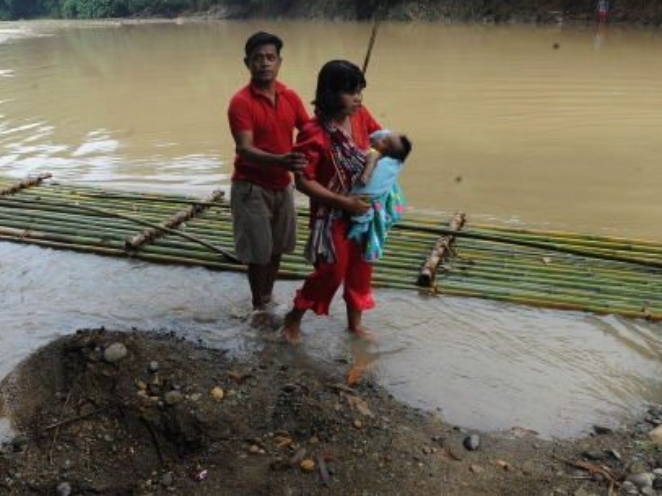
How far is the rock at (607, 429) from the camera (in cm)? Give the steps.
Opposite edges: (592, 428), (626, 430)
True span ~ 10.9 cm
Apparent span = sqrt((626 - 592)**2 + (430 - 428)**2) = 34 px
Focal length ~ 640 px
Distance from the camera = focal length * true span / apparent span = 640 * 10.9 / 34 = 205.2 cm
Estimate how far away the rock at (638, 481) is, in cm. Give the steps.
Opposite edges: (625, 481), (654, 477)
True span ~ 7.9 cm
Apparent span = sqrt((654 - 625)**2 + (481 - 477)**2) = 29 px
Distance from the camera = focal length * true span / apparent span = 640 * 7.9 / 29 = 174.3 cm
